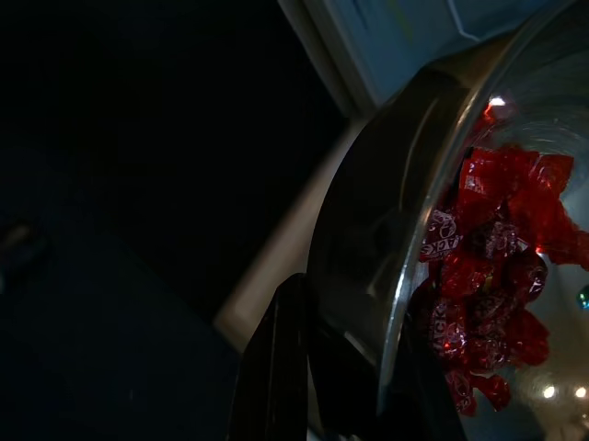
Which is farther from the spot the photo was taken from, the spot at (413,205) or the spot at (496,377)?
The spot at (496,377).
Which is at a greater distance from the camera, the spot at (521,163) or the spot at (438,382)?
The spot at (521,163).
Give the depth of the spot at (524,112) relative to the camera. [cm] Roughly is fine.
13 cm.
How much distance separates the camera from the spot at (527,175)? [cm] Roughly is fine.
14 cm.
